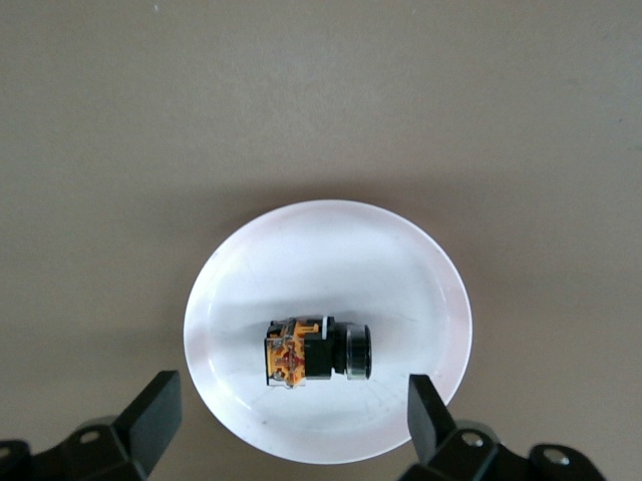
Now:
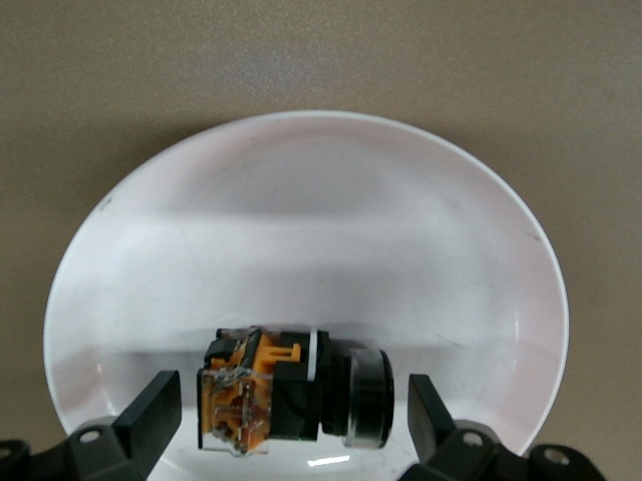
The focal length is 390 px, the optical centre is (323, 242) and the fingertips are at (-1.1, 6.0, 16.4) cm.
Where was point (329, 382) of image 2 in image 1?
[334, 341]
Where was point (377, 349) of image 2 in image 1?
[362, 325]
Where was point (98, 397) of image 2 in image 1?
[208, 362]
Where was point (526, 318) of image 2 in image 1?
[449, 300]
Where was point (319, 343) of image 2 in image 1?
[328, 322]
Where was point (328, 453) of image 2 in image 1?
[339, 384]
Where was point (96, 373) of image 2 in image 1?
[206, 349]
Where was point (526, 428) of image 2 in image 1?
[458, 367]
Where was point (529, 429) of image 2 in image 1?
[459, 367]
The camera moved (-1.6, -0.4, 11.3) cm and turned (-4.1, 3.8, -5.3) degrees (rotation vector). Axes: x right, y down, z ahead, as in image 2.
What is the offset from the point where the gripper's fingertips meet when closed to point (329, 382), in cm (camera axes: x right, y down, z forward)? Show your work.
Match in image 1: (334, 341)
Lens distortion: small
With the camera's turn undone = (334, 341) rotated by (4.1, -3.8, 5.3) degrees = (300, 311)
Shift in y = 311 - 382 = -71 px
Pixels from centre = 311 - 242 = 69 px
Depth = (focal length × move down - pixels from centre × move ahead) / shift = (390 × (-0.4) - 69 × 11.3) / (-71) = (-156 - 779.7) / (-71) = -935.7 / (-71) = 13.2 cm
Right of the camera = (x - centre x) × depth / focal length = (329 - 323) × 13.2 / 390 = 0.2 cm
Down from the camera = (y - centre y) × depth / focal length = (382 - 242) × 13.2 / 390 = 4.7 cm
From the fingertips = (right, down, depth) - fingertips = (0.2, 4.7, 13.2) - (-1.1, 6.0, 16.4) = (1.3, -1.3, -3.2) cm
Would the fingertips close on that exact spot? maybe
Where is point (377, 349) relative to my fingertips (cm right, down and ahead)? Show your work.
Match in image 1: (362, 325)
Lens distortion: small
With the camera's turn undone = (362, 325) rotated by (4.1, -3.8, 5.3) degrees = (329, 298)
Shift in y = 298 - 349 = -51 px
Pixels from centre = 298 - 242 = 56 px
Depth = (focal length × move down - pixels from centre × move ahead) / shift = (390 × (-0.4) - 56 × 11.3) / (-51) = (-156 - 632.8) / (-51) = -788.8 / (-51) = 15.5 cm
Right of the camera = (x - centre x) × depth / focal length = (377 - 323) × 15.5 / 390 = 2.1 cm
Down from the camera = (y - centre y) × depth / focal length = (349 - 242) × 15.5 / 390 = 4.3 cm
From the fingertips = (right, down, depth) - fingertips = (2.1, 4.3, 15.5) - (-1.1, 6.0, 16.4) = (3.2, -1.7, -0.9) cm
Would the fingertips close on that exact spot? maybe
